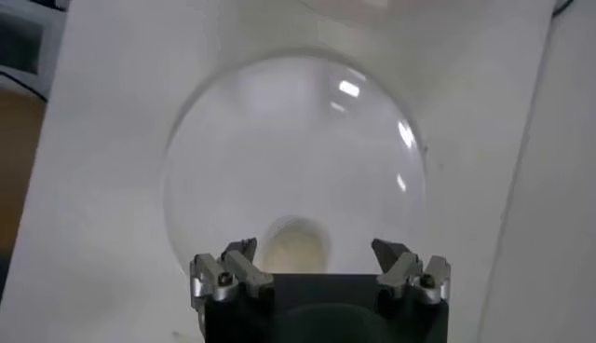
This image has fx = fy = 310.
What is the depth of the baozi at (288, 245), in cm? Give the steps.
Actual span ≈ 7.8 cm
Edges: (264, 245), (327, 245)
Span in pixels = 327 − 264 = 63 px
Distance from the camera = focal length × actual span / span in pixels = 310 × 7.8 / 63 = 38.4 cm
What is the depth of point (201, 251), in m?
0.361
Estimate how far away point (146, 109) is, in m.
0.341
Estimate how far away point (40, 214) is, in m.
0.328
